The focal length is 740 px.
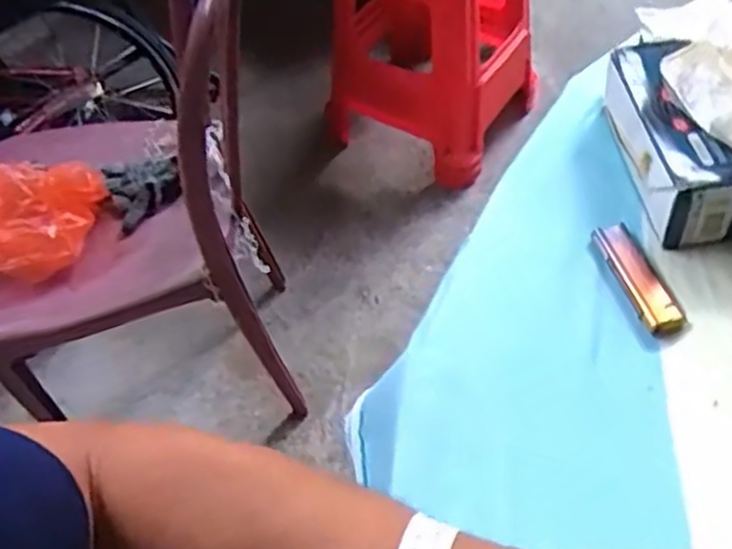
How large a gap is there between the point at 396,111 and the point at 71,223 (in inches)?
34.66

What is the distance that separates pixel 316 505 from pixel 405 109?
1.460m

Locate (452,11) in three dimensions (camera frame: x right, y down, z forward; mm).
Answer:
(181, -541, 1536)

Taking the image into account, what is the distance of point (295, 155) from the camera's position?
6.028 ft

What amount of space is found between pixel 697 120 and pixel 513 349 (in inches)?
7.01

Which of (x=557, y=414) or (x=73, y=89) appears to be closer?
(x=557, y=414)

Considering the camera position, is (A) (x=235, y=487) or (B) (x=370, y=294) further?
(B) (x=370, y=294)

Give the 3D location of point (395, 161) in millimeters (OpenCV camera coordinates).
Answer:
(72, -264, 1748)

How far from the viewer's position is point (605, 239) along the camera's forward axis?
45.6 cm

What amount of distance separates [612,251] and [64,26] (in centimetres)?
222.9

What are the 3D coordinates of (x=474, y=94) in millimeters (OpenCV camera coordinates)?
(238, -390, 1609)

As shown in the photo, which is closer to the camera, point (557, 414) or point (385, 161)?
point (557, 414)

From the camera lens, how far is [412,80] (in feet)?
5.474

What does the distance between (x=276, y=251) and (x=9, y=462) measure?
1.522 metres

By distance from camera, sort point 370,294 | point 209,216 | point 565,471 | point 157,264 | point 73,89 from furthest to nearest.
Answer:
1. point 73,89
2. point 370,294
3. point 157,264
4. point 209,216
5. point 565,471

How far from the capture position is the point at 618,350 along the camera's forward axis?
41.9 centimetres

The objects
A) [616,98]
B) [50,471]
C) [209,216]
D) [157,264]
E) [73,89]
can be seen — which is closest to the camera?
[50,471]

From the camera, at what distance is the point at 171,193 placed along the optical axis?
113.1 cm

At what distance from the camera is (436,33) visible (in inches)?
63.59

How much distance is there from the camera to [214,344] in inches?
57.37

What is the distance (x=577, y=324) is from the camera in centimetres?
43.3

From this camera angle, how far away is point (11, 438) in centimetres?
34.3

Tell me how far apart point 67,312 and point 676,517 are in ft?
2.748
